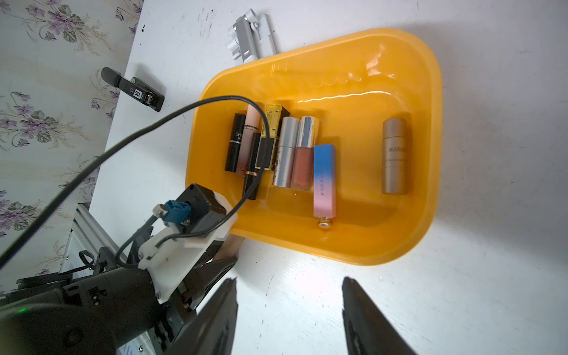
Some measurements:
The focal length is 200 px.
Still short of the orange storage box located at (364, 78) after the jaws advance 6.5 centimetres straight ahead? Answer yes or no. yes
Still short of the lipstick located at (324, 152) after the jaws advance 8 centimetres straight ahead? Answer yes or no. yes
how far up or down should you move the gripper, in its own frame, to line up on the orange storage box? up 8.1 centimetres
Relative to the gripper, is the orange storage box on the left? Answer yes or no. no
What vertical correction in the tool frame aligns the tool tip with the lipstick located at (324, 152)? up 1.8 centimetres
